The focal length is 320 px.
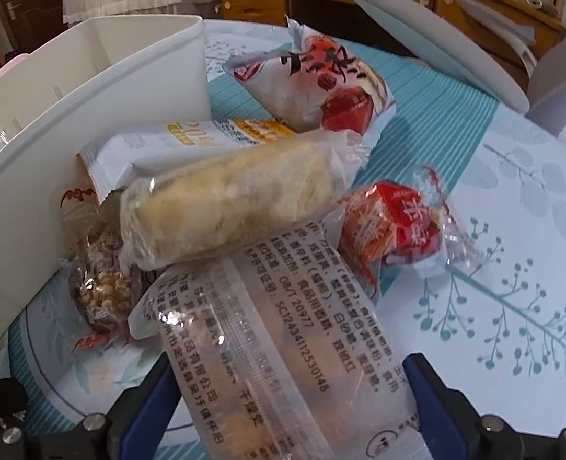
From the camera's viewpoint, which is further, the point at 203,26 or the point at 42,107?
the point at 42,107

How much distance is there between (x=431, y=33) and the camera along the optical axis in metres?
0.25

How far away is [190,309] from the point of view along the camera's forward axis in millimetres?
101

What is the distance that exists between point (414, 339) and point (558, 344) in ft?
0.32

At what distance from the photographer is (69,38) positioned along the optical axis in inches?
9.92

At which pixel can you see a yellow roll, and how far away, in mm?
(240, 198), 102 mm

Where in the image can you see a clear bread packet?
(276,381)

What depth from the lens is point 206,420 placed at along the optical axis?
3.27 inches

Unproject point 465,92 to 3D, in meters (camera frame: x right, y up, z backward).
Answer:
(0.176, 0.142, -0.258)

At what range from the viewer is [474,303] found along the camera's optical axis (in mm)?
143

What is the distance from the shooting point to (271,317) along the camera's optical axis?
0.319 ft

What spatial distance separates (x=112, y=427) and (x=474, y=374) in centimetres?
15.0

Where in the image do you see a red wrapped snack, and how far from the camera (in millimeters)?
(391, 229), 135 millimeters

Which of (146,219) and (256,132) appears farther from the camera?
(256,132)

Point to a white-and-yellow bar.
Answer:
(198, 140)

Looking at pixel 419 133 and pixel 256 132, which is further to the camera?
pixel 419 133

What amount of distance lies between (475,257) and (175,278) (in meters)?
0.16

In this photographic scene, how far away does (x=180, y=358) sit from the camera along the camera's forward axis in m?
0.09

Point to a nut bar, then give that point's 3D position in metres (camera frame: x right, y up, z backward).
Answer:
[104, 287], at (-0.082, -0.024, -0.128)

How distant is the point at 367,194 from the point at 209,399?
10.9cm

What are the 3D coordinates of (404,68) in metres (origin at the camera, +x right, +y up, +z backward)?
(0.123, 0.173, -0.287)

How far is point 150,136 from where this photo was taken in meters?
0.14

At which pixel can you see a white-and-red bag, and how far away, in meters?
(318, 83), 0.168 meters
